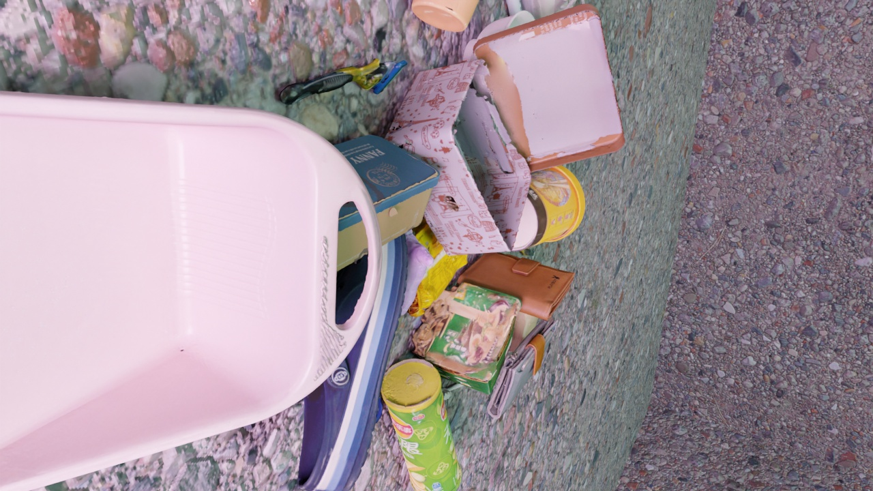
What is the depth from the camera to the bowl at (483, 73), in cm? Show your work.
Opposite edges: (526, 10), (479, 93)
Physical span across the line of sight ≈ 11.2 cm
Span in the image = √((526 − 479)² + (93 − 10)²) = 95 px
Focal length ≈ 630 px
Distance from the camera = focal length × physical span / span in the image = 630 × 11.2 / 95 = 74.3 cm
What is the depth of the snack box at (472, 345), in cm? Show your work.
Opposite edges: (484, 287), (449, 379)
Physical span across the line of sight ≈ 12.6 cm
Span in the image = √((484 − 449)² + (379 − 287)²) = 98 px
Distance from the camera = focal length × physical span / span in the image = 630 × 12.6 / 98 = 81.0 cm
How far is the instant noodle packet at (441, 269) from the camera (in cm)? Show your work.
Opposite edges: (463, 254), (411, 316)
Physical span across the line of sight ≈ 9.4 cm
Span in the image = √((463 − 411)² + (316 − 254)²) = 81 px
Distance from the camera = focal length × physical span / span in the image = 630 × 9.4 / 81 = 73.1 cm
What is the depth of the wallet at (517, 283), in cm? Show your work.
Opposite edges: (471, 265), (563, 298)
Physical span across the line of sight ≈ 13.2 cm
Span in the image = √((563 − 471)² + (298 − 265)²) = 98 px
Distance from the camera = focal length × physical span / span in the image = 630 × 13.2 / 98 = 84.9 cm
